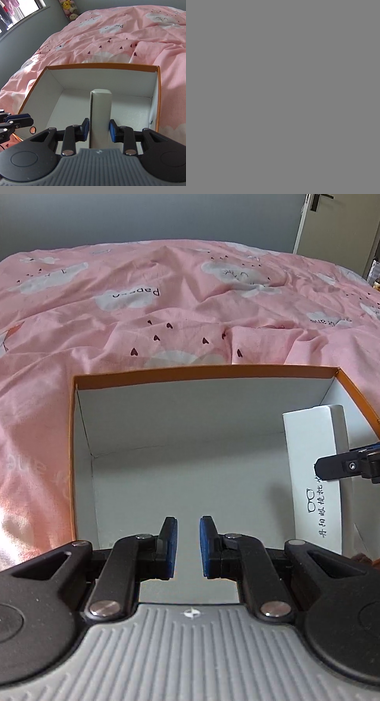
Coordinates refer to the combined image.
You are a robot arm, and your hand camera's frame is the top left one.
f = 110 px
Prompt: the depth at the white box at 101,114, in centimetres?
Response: The camera is 13.1 centimetres from the white box at 101,114.

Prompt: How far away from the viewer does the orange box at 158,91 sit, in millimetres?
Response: It's about 152 millimetres away.

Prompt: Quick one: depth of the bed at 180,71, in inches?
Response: The bed at 180,71 sits about 7.2 inches away.

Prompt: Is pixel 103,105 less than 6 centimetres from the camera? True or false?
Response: False

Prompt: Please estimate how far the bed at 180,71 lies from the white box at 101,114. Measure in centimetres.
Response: Straight line: 21.2 centimetres.

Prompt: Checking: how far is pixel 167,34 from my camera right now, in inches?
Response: 14.4 inches, roughly.

